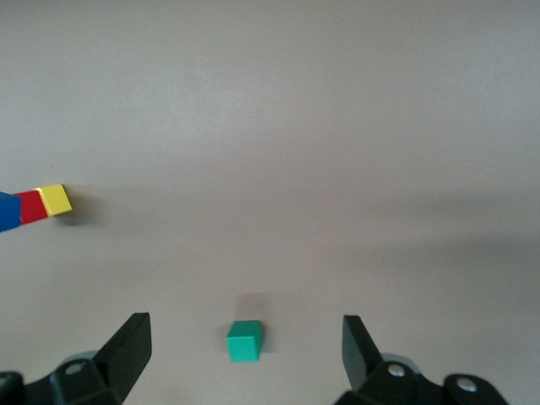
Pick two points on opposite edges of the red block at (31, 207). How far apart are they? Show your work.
True size ≈ 4.8 cm
Opposite edges: (28, 192), (34, 220)
Size in the image = √((34 - 28)² + (220 - 192)²) = 29 px
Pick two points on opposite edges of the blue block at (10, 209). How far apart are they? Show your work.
True size ≈ 4.9 cm
Opposite edges: (10, 195), (10, 228)
Size in the image = 228 - 195 = 33 px
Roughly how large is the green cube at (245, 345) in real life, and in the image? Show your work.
True size ≈ 6.5 cm
Opposite edges: (245, 321), (245, 361)
Size in the image = 361 - 321 = 40 px
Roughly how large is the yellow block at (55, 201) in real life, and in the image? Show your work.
True size ≈ 5.0 cm
Opposite edges: (48, 186), (60, 213)
Size in the image = √((60 - 48)² + (213 - 186)²) = 30 px
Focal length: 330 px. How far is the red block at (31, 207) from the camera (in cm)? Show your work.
Depth = focal length · true size / size in the image = 330 · 4.8 / 29 = 54.6 cm
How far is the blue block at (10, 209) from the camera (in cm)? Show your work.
Depth = focal length · true size / size in the image = 330 · 4.9 / 33 = 49.0 cm
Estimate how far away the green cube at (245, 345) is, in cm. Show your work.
Depth = focal length · true size / size in the image = 330 · 6.5 / 40 = 53.6 cm
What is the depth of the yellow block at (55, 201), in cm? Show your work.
Depth = focal length · true size / size in the image = 330 · 5.0 / 30 = 55.0 cm
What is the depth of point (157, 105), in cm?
52.9
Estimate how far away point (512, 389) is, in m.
0.54
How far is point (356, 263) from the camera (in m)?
0.54
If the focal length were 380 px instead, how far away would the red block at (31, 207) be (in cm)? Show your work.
Depth = focal length · true size / size in the image = 380 · 4.8 / 29 = 62.9 cm
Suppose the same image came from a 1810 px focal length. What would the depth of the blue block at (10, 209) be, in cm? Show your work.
Depth = focal length · true size / size in the image = 1810 · 4.9 / 33 = 268.8 cm
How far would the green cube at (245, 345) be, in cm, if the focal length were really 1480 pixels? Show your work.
Depth = focal length · true size / size in the image = 1480 · 6.5 / 40 = 240.5 cm
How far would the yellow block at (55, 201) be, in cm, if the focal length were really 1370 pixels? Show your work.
Depth = focal length · true size / size in the image = 1370 · 5.0 / 30 = 228.3 cm
